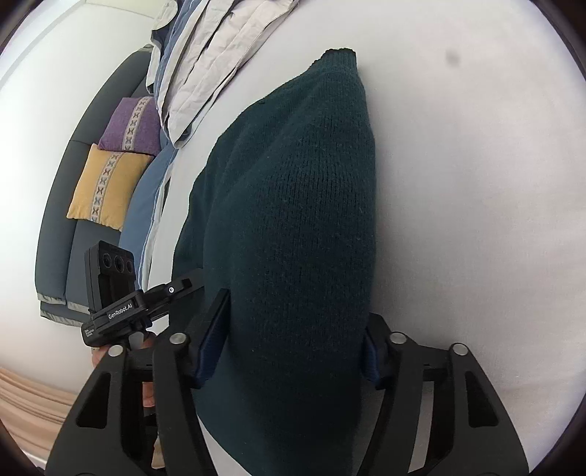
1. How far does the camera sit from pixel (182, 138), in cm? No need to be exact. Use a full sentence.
Pixel (182, 138) has a depth from the camera of 64 centimeters.
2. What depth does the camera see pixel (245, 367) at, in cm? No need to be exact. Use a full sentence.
Pixel (245, 367) lies at roughly 9 centimeters from the camera.
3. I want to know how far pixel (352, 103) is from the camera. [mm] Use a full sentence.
From the lens, pixel (352, 103) is about 97 millimeters away.
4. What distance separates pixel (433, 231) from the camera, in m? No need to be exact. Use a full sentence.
The distance from the camera to pixel (433, 231) is 0.09 meters.
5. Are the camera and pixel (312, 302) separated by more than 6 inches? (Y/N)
N
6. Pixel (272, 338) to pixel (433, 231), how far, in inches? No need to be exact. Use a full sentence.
The distance from pixel (272, 338) to pixel (433, 231) is 3 inches.
